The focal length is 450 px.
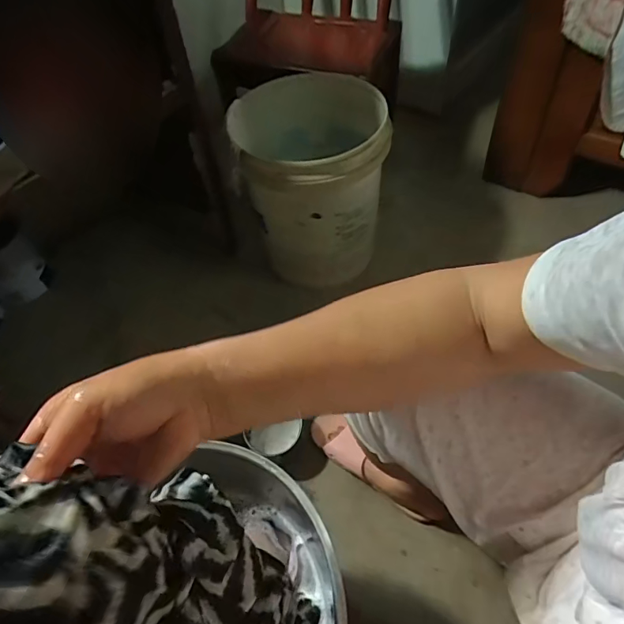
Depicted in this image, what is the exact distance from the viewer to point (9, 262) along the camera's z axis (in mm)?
1015

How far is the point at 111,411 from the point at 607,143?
1029mm

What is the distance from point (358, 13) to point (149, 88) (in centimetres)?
58.9

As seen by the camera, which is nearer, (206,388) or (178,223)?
(206,388)

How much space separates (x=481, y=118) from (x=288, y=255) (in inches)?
40.66

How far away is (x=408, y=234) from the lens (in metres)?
1.105

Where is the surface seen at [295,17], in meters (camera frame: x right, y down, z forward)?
(-0.039, -0.684, 1.057)

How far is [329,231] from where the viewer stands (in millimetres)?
851

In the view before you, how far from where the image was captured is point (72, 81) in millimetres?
792

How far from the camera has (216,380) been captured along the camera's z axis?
0.274m

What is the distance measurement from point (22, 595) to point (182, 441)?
0.101 m

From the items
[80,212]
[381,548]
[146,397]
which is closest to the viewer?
[146,397]

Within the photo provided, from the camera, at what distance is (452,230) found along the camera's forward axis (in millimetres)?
1087

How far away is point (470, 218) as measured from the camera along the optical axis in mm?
1091

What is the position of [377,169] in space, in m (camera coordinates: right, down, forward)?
(0.116, -0.253, 0.808)

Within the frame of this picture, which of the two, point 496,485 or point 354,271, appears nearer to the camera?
point 496,485

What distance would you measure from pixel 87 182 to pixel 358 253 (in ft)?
1.930

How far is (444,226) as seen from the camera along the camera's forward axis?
108.3 cm

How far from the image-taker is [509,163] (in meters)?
1.080

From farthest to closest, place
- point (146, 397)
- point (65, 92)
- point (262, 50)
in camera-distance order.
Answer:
point (262, 50) → point (65, 92) → point (146, 397)

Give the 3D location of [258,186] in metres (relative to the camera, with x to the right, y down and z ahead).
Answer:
(-0.090, -0.212, 0.769)

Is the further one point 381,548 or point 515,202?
point 515,202

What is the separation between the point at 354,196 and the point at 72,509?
69.2 centimetres
